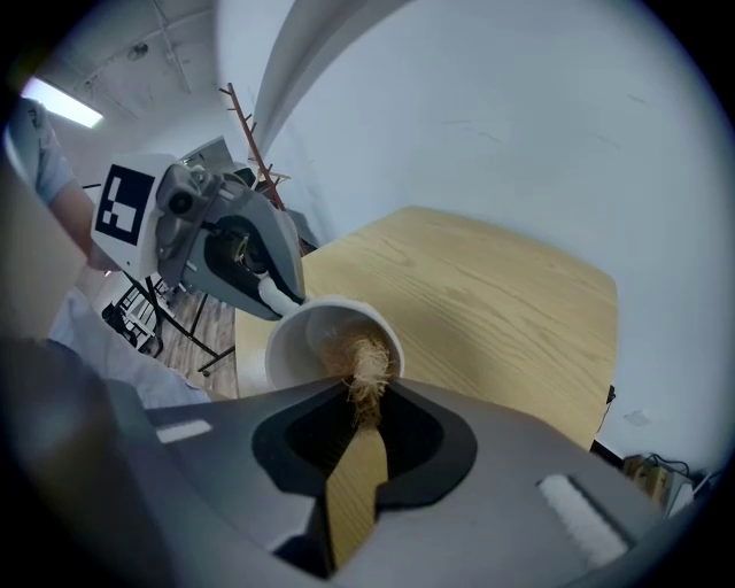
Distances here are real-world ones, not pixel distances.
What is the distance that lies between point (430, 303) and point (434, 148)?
16.41 inches

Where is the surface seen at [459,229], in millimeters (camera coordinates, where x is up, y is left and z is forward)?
(149, -217, 377)

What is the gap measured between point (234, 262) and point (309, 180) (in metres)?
1.24

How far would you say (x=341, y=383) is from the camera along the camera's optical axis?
9.1 cm

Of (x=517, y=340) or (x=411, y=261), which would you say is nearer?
(x=517, y=340)

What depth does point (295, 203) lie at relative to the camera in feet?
5.49

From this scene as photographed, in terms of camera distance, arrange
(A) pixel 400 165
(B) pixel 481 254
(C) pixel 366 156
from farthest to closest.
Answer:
(C) pixel 366 156 > (A) pixel 400 165 > (B) pixel 481 254

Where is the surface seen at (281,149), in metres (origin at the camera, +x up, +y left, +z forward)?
(1.159, 0.722, 1.095)

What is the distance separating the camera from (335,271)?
1.184ft

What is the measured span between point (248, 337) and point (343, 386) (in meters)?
0.28

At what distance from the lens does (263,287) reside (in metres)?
0.12

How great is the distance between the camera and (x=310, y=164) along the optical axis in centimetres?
91.2

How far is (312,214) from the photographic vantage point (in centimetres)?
142.7

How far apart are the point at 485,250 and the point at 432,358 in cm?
24.6

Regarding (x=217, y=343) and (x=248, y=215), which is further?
(x=217, y=343)

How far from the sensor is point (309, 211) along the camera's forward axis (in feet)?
4.83

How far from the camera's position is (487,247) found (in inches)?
11.99
